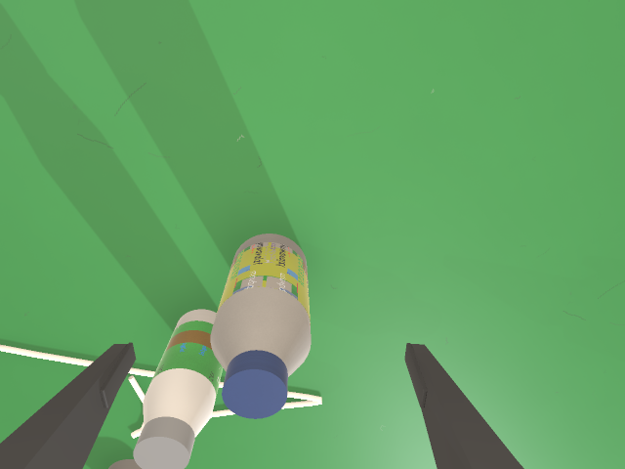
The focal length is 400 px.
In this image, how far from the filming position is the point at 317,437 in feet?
1.217

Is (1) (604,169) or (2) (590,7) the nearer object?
(2) (590,7)

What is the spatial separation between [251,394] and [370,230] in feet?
0.484

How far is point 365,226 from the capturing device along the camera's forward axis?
289mm

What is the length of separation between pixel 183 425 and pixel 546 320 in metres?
0.285

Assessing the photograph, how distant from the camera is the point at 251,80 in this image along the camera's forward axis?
0.248m

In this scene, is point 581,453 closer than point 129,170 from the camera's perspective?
No

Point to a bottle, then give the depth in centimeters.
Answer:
(262,324), 20.1 centimeters

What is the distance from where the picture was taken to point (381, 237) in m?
0.293

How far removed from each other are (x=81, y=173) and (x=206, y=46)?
117 mm

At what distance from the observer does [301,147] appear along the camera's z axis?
265 mm

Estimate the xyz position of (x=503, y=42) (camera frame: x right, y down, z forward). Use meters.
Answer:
(0.116, -0.116, 0.245)

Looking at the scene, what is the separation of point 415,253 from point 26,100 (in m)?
0.274

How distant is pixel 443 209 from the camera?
0.286m

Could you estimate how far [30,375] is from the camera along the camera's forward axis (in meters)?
0.330

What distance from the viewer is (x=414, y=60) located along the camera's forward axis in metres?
0.247

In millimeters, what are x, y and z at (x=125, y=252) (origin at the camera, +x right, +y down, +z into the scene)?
(-134, 13, 290)

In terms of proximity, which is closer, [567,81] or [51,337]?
[567,81]
